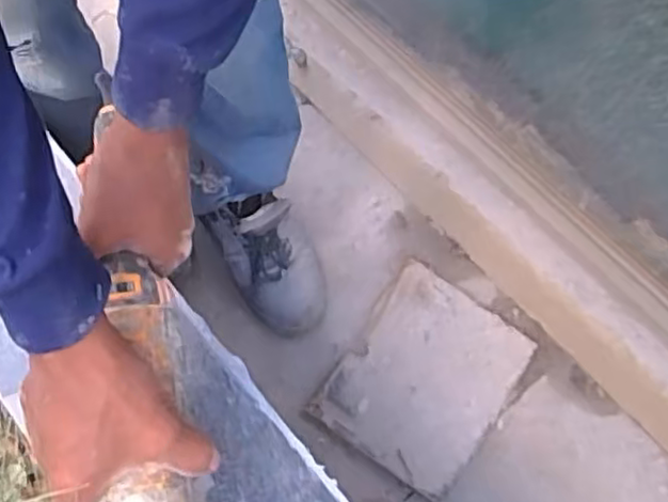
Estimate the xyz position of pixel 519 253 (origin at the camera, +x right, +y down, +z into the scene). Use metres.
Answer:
(0.226, 0.002, 0.929)

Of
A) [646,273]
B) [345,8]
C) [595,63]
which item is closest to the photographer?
[595,63]

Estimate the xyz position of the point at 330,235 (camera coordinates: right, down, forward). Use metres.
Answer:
(-0.010, -0.023, 1.002)

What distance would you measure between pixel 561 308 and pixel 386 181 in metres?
0.30

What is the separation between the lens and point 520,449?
3.029 ft

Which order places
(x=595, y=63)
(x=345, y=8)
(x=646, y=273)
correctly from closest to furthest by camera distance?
(x=595, y=63) < (x=646, y=273) < (x=345, y=8)

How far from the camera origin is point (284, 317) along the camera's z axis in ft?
3.01

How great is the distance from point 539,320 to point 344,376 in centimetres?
26.8

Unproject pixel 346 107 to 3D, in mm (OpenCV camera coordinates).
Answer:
(13, -207, 1036)

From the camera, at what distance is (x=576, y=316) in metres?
0.91

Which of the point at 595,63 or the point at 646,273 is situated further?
the point at 646,273

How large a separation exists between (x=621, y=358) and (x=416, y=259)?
0.895 feet

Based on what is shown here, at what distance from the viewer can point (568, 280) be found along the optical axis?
917mm

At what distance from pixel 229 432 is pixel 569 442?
1.822 feet

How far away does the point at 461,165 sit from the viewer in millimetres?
955

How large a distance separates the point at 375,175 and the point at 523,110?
0.27 meters

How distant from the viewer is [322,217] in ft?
3.31

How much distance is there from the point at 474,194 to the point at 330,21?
30.9cm

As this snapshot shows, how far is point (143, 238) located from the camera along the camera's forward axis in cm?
44.0

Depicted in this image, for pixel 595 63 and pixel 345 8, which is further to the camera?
pixel 345 8

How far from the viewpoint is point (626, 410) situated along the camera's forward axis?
3.038 feet

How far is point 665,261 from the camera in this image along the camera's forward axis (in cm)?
79.4
